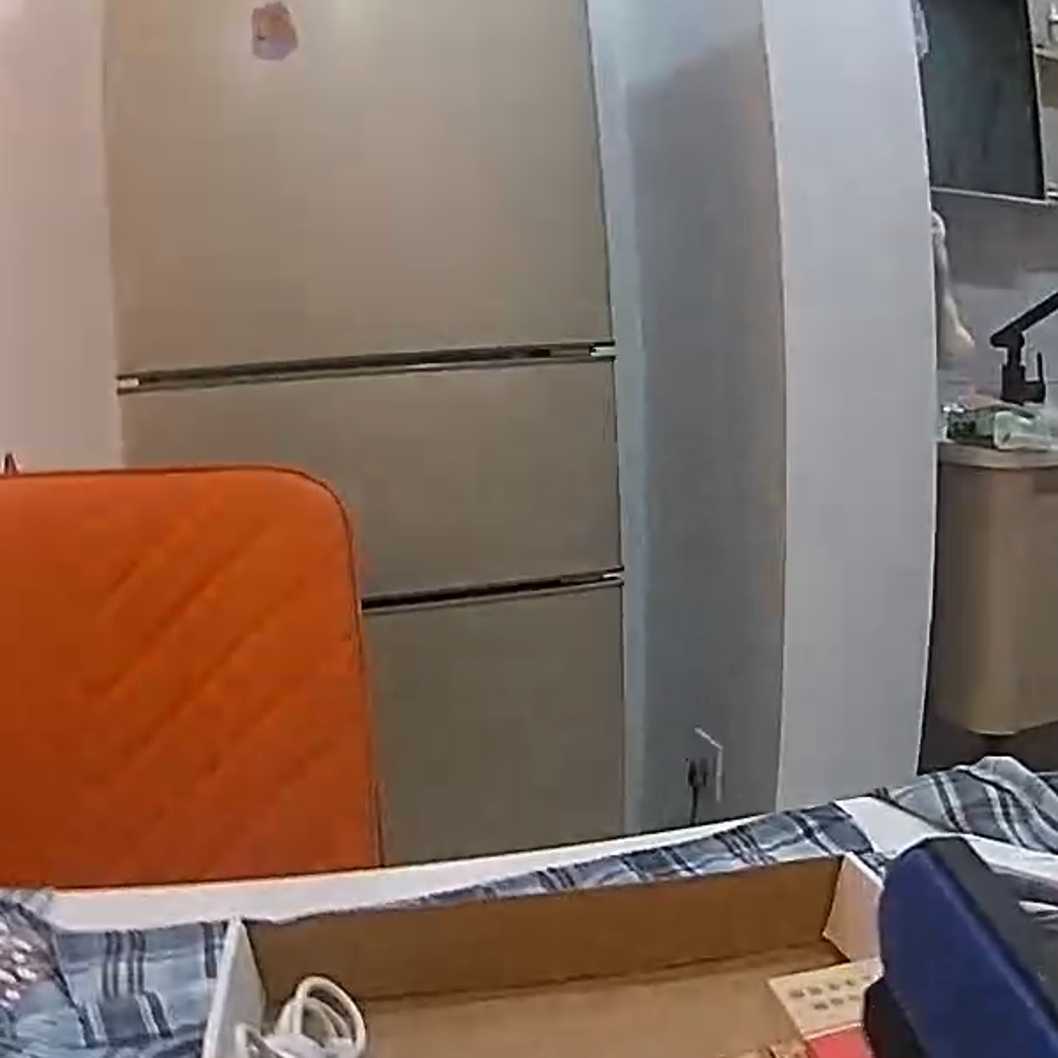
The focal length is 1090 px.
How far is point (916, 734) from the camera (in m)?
1.368
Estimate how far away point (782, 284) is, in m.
1.244
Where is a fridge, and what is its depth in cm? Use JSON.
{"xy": [355, 194], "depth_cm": 106.2}
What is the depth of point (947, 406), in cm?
144.8
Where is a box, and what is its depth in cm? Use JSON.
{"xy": [581, 1014], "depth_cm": 36.5}
